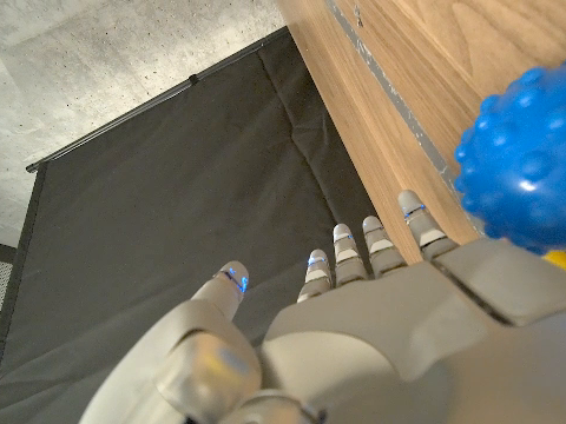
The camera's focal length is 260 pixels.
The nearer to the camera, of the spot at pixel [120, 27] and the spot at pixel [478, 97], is the spot at pixel [478, 97].
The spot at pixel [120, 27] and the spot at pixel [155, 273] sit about 25.9 in from each other.
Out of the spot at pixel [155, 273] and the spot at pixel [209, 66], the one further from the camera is the spot at pixel [209, 66].
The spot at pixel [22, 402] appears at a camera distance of 21.2 in.
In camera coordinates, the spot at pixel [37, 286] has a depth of 26.5 in.
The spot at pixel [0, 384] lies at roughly 22.6 in from the camera.
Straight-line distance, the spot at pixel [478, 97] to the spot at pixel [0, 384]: 34.6 in.
